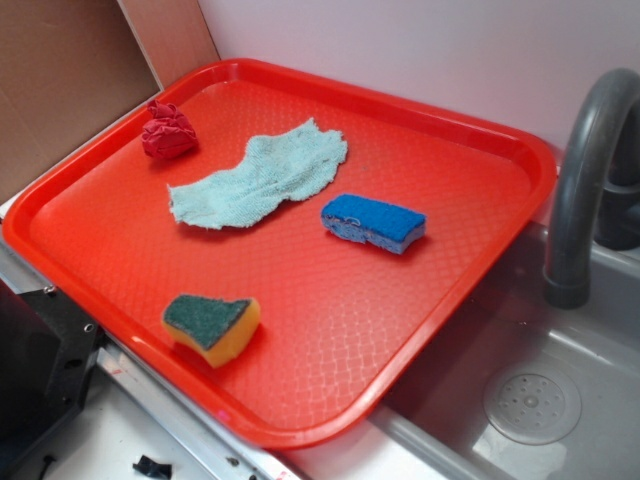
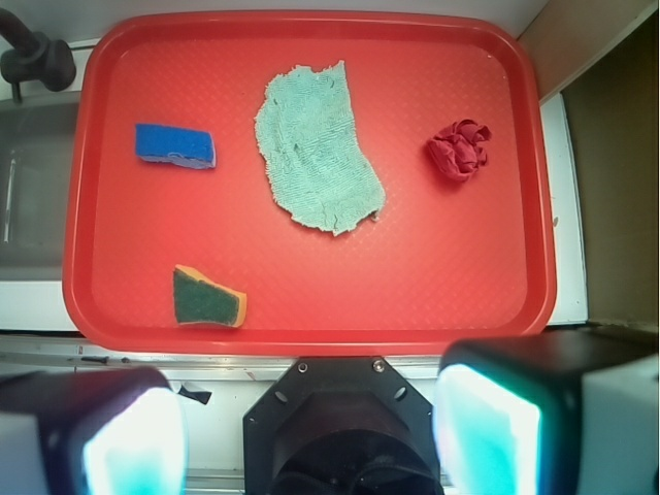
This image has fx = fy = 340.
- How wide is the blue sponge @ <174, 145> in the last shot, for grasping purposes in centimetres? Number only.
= 3.1
